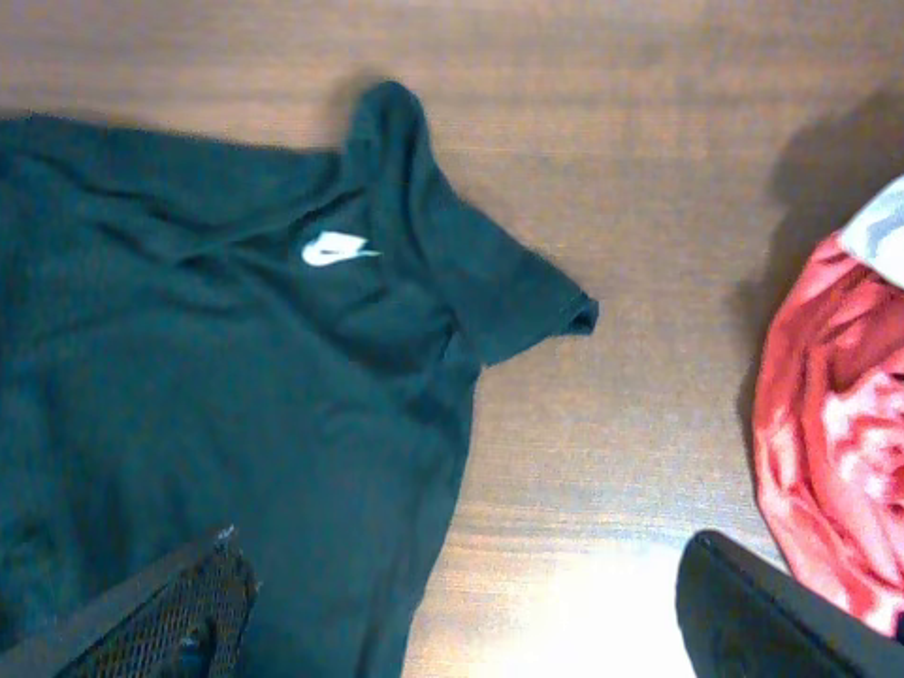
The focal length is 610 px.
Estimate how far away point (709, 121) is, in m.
0.435
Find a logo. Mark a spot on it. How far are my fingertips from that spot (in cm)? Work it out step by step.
Where the fingertips would meet: at (462, 561), depth ≈ 9.5 cm
Logo: at (332, 247), depth ≈ 42.5 cm
Forward = object depth − fingertip depth = 42.5 − 9.5 = 33.0 cm
Right of the fingertips ≈ -9.1 cm
Down from the fingertips ≈ -9.7 cm
Total distance = √(forward² + right² + down²) = √(33.0² + (-9.1)² + (-9.7)²) = 35.6 cm
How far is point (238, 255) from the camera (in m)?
0.428
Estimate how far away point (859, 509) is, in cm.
35.8
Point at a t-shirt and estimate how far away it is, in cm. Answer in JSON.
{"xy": [253, 302], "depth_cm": 42.4}
